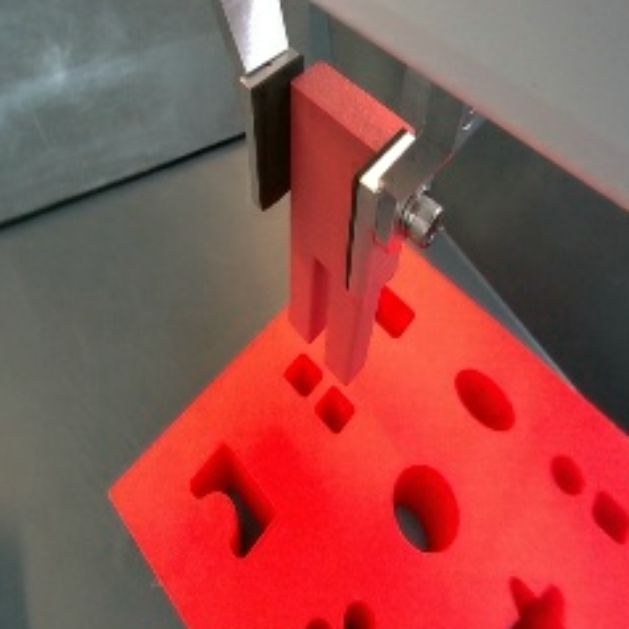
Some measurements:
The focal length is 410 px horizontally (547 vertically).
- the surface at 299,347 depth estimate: 25.9 cm
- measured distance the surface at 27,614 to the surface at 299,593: 15.4 cm
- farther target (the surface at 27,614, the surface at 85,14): The surface at 85,14
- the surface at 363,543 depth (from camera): 21.0 cm
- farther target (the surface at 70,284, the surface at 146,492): The surface at 70,284
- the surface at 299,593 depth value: 19.6 cm
